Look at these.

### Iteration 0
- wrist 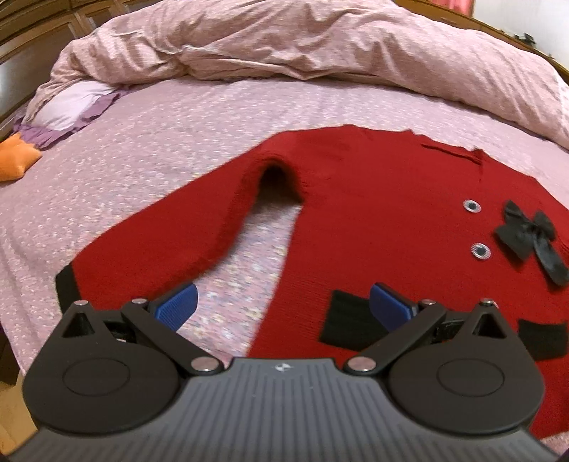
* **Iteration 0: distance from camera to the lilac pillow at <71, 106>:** 49 cm

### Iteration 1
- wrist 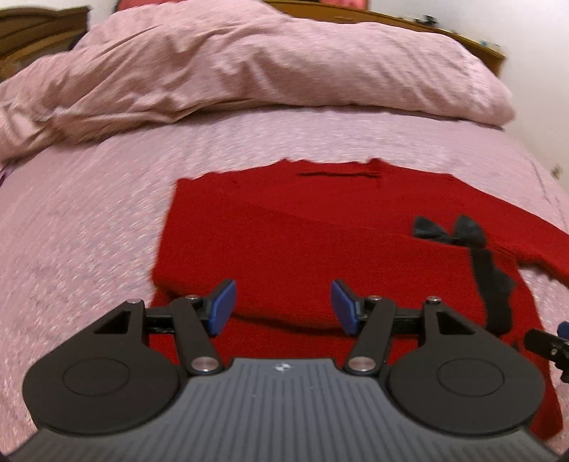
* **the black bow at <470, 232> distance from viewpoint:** 28 cm
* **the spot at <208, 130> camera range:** 48 cm
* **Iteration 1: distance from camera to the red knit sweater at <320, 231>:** 27 cm
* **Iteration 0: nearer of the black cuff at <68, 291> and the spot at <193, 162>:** the black cuff at <68, 291>

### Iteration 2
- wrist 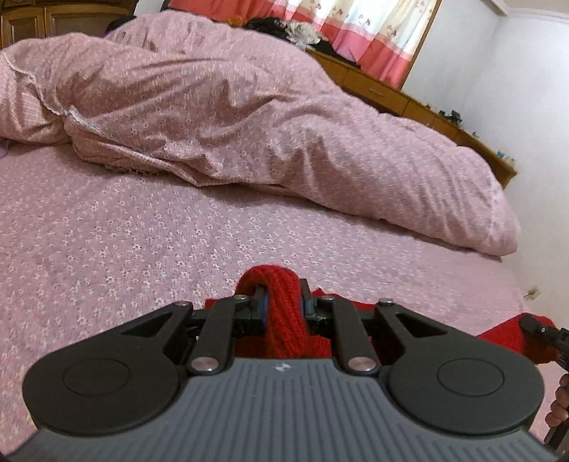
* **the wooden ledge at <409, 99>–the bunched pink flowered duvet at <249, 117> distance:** 217 cm
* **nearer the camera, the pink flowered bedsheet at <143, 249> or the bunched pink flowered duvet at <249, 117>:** the pink flowered bedsheet
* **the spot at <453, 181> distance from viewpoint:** 61 cm
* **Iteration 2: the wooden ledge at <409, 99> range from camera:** 202 cm

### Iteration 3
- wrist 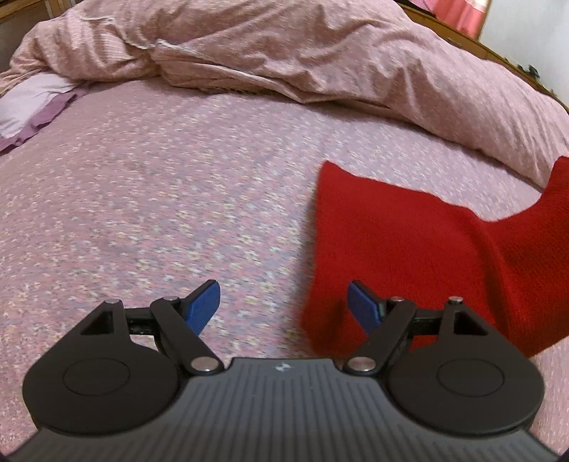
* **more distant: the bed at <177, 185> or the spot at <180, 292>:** the bed at <177, 185>
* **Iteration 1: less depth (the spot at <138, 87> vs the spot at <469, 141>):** the spot at <138, 87>
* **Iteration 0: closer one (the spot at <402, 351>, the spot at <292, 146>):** the spot at <402, 351>
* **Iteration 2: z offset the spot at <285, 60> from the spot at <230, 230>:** 29 cm
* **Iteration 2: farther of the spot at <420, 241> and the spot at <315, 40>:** the spot at <315, 40>
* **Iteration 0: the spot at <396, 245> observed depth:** 25 cm
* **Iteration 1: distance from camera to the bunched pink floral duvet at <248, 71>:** 47 cm
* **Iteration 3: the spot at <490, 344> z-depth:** 6 cm
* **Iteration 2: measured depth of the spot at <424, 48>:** 202 cm
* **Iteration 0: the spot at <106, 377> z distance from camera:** 5 cm
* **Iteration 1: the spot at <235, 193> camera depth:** 33 cm
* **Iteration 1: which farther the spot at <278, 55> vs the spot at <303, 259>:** the spot at <278, 55>
